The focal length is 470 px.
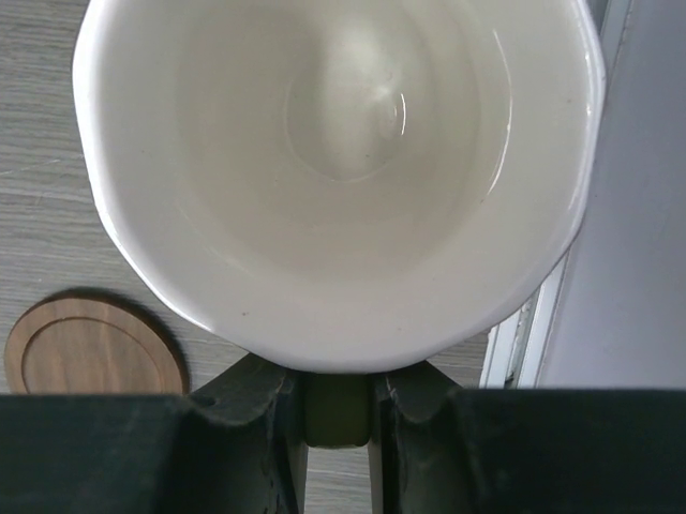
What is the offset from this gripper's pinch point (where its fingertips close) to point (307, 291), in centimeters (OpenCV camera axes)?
(-0.5, -1.3, -5.9)

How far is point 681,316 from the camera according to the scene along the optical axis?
21.0cm

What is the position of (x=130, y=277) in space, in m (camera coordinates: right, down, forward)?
(-0.098, 0.010, 0.214)

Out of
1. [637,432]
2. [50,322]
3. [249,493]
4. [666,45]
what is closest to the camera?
[637,432]

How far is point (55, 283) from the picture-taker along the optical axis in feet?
0.714

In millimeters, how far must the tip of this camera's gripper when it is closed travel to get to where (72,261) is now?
140

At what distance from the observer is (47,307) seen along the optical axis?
0.707ft

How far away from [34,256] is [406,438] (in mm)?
217

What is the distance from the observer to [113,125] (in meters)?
0.077

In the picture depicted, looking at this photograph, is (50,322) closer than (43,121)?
No

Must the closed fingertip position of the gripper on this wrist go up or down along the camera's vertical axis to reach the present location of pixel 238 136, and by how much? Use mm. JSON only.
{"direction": "up", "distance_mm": 46}

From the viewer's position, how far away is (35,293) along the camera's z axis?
220 millimetres

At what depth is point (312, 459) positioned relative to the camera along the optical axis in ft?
0.786

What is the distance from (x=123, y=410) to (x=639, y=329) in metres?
0.237

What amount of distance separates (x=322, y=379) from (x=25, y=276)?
0.187m

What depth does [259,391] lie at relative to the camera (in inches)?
3.24

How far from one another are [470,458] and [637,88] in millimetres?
198

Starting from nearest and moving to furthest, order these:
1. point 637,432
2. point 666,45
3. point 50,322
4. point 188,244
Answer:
1. point 637,432
2. point 188,244
3. point 666,45
4. point 50,322

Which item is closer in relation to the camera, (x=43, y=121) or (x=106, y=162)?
(x=106, y=162)

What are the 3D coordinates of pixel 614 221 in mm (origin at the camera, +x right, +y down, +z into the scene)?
(119, -16, 200)

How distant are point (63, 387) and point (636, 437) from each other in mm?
259

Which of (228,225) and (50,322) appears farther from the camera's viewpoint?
(50,322)

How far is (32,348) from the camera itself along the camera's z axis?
223 mm

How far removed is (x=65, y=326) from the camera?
0.219m

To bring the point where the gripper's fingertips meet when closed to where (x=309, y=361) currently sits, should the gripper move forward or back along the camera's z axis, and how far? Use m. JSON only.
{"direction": "back", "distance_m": 0.062}

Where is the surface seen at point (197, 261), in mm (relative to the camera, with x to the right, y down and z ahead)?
(-27, 1, 86)

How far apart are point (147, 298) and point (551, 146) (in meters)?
0.190
